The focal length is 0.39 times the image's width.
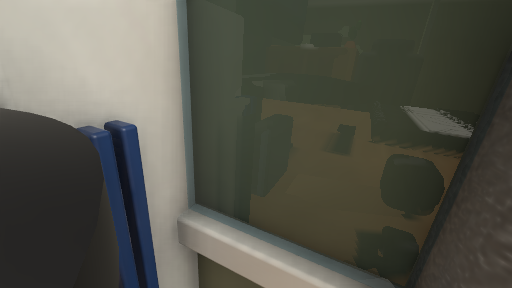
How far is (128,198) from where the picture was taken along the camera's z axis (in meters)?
0.162

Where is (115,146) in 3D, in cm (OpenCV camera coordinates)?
(-9.8, 0.2, 14.9)

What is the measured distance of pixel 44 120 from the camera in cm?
7.8

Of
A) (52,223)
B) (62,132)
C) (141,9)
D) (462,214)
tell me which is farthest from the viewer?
(141,9)

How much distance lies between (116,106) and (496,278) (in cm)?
23.8

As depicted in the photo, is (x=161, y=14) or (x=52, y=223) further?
(x=161, y=14)

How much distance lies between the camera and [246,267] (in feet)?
0.687

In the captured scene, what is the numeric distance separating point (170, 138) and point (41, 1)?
0.120 meters

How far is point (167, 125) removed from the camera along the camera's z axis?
0.198 m

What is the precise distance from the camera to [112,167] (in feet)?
0.458

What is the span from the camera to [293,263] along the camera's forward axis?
0.628 ft

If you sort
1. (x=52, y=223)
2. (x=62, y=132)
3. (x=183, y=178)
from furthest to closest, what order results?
(x=183, y=178) > (x=62, y=132) > (x=52, y=223)

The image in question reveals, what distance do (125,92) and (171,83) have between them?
44 mm

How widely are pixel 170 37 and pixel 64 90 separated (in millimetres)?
91

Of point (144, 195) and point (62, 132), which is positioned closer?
point (62, 132)

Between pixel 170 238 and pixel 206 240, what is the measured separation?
0.043 m

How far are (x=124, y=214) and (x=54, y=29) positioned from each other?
120 millimetres

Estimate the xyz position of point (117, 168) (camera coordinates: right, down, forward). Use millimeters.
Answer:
(-101, 18, 156)

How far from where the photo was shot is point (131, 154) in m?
0.150

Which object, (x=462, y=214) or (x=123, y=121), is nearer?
(x=462, y=214)

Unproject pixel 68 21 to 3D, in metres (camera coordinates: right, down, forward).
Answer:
(-0.105, -0.068, 0.120)

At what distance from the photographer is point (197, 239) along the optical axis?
9.13 inches

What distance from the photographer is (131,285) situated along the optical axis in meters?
0.175
